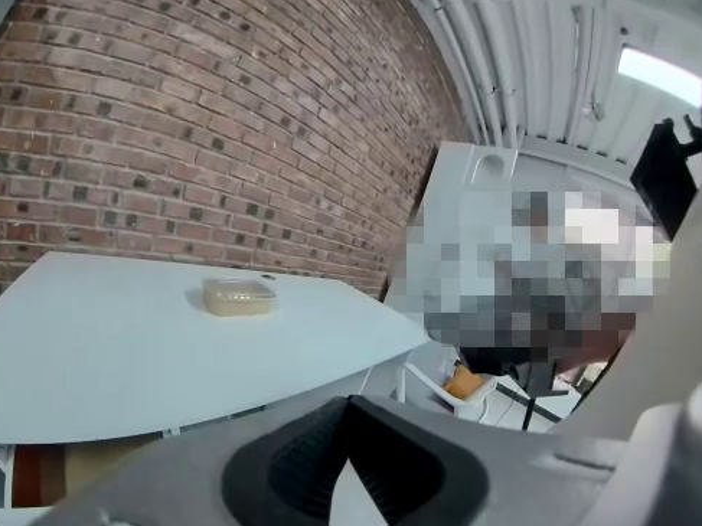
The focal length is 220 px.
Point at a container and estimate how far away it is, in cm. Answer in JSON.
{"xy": [240, 299], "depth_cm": 44.6}
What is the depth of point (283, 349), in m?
0.402
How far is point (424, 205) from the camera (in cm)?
144.1
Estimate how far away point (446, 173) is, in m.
1.353
